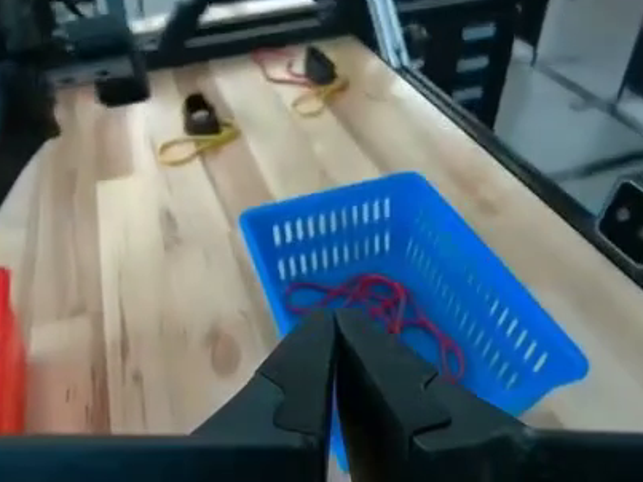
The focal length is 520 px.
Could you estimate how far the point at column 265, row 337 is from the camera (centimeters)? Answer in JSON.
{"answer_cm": 29.8}
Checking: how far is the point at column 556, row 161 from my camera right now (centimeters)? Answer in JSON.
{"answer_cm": 190.7}
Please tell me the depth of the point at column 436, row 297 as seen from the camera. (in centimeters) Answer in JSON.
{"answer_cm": 30.7}
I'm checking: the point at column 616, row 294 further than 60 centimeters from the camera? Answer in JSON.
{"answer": false}
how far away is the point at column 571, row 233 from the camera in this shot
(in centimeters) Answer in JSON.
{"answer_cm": 36.1}
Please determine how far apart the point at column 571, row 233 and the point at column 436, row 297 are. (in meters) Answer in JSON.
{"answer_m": 0.122}
